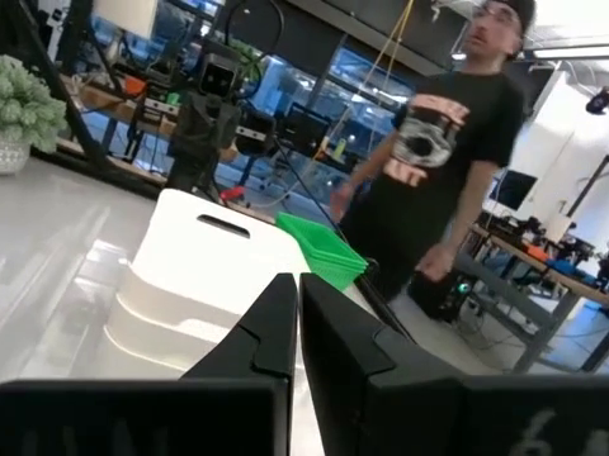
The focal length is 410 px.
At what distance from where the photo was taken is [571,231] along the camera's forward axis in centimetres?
404.0

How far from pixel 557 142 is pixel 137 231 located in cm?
468.3

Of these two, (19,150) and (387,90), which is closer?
(19,150)

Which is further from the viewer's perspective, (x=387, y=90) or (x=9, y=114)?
(x=387, y=90)

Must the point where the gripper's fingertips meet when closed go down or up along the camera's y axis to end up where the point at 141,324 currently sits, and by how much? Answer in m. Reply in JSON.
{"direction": "down", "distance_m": 0.035}

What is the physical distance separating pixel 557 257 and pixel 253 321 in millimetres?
4336

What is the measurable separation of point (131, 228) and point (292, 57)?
3.952 meters

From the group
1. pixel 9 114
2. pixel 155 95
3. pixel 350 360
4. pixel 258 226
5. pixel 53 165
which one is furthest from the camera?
pixel 53 165

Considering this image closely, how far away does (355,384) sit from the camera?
0.065 m

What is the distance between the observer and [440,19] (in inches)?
173.07

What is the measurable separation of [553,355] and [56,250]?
13.498 ft

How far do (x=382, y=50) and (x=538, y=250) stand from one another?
7.965 ft

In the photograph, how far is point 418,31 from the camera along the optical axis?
4379 millimetres

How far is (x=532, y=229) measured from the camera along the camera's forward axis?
12.987 ft

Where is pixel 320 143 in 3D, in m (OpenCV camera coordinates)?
(0.156, -0.894, 4.445)

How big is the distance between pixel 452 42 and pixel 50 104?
473.6cm

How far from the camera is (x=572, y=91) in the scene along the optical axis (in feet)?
13.941

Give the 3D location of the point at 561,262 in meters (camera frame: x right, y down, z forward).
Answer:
(2.078, 0.285, 3.553)

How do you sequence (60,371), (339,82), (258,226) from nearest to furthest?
(60,371) < (258,226) < (339,82)

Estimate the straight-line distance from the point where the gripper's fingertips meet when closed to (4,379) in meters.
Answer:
0.266

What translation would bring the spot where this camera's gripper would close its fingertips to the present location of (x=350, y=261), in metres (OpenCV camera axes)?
(0.070, 0.035, 0.556)

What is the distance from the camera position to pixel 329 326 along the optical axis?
0.254 ft

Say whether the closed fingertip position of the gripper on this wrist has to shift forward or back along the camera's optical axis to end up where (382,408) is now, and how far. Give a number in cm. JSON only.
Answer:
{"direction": "back", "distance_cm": 5.5}

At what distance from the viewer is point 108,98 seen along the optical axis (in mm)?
1605

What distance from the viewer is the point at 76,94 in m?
1.571

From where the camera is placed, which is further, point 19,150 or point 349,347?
point 19,150

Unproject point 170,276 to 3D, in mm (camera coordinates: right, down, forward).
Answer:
(-78, 28, 234)
